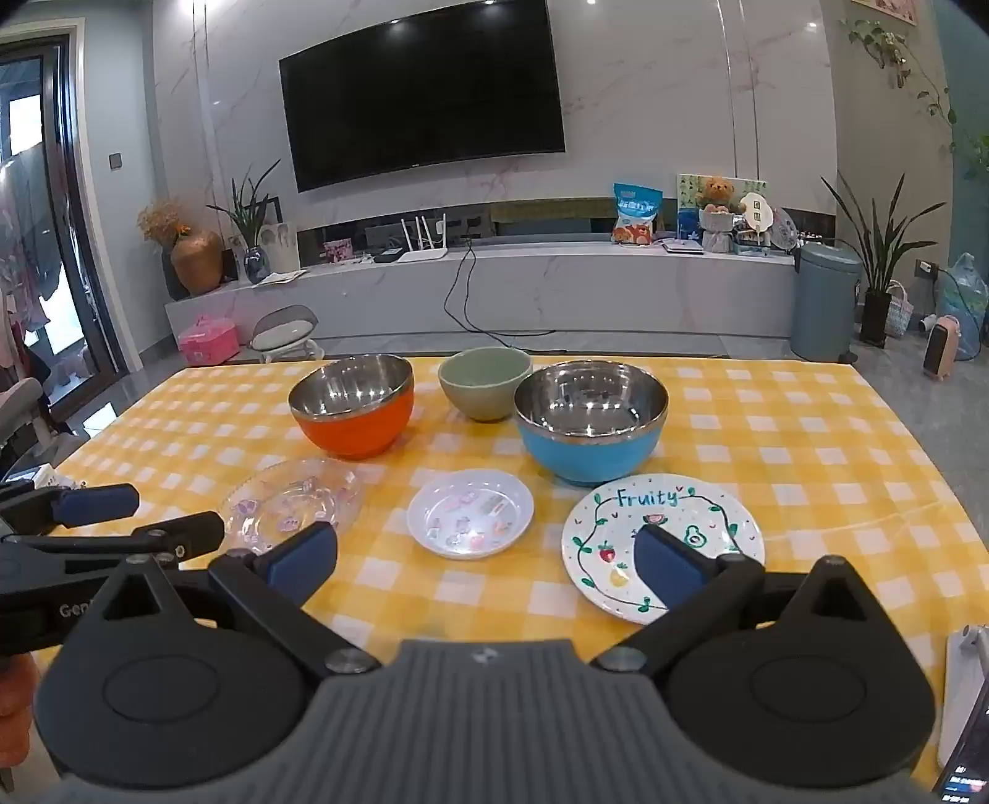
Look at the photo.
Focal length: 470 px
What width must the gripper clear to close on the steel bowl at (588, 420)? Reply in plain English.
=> Somewhere near 0.11m.
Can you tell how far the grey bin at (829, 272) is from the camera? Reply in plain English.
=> Approximately 1.16m.
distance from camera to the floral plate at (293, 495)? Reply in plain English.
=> Looks like 0.40m.
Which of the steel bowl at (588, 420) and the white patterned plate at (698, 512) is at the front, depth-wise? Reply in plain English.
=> The white patterned plate, I think.
